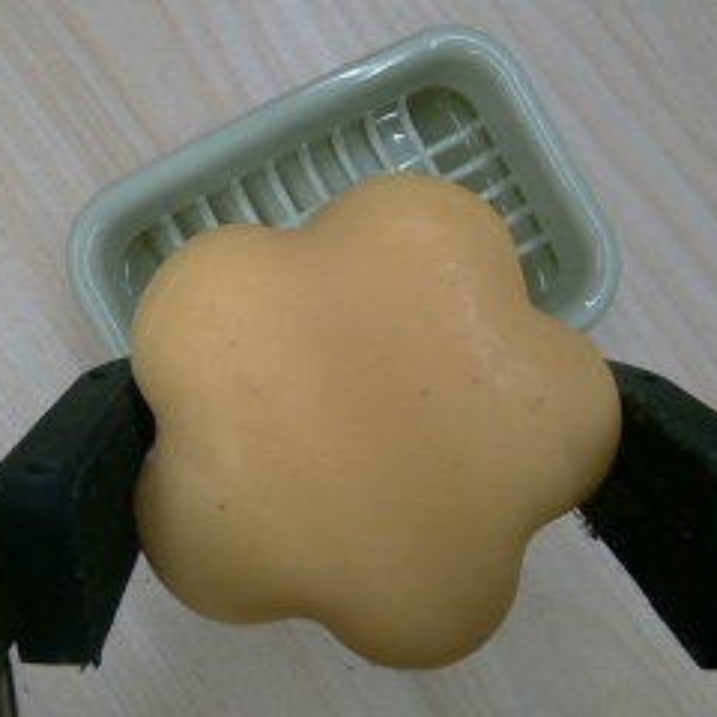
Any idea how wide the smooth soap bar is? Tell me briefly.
Looks like 5.6 centimeters.
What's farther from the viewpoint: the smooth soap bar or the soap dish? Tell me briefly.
I think the soap dish.
